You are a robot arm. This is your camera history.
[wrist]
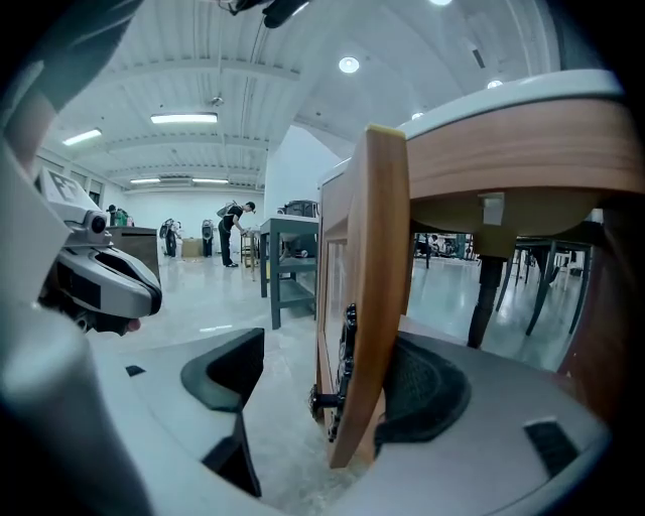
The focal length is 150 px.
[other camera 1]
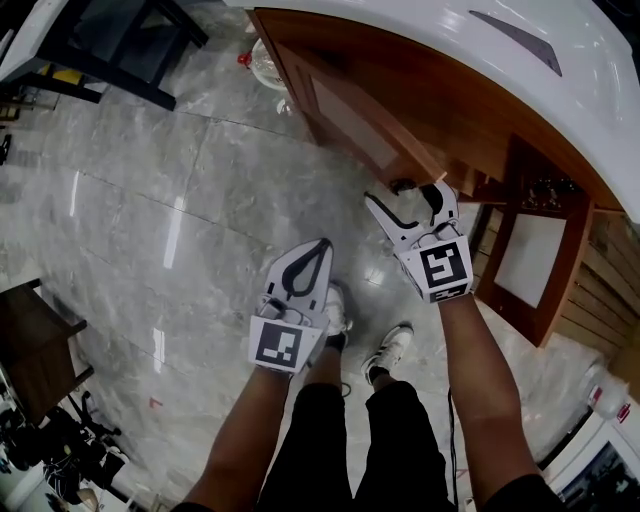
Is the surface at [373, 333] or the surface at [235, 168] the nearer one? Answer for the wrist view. the surface at [373, 333]
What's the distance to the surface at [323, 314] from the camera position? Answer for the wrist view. 31.8 centimetres
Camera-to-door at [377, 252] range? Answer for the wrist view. 5.8 centimetres
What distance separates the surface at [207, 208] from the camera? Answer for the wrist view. 433.3 centimetres
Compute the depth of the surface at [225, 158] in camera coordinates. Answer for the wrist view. 334.3 centimetres
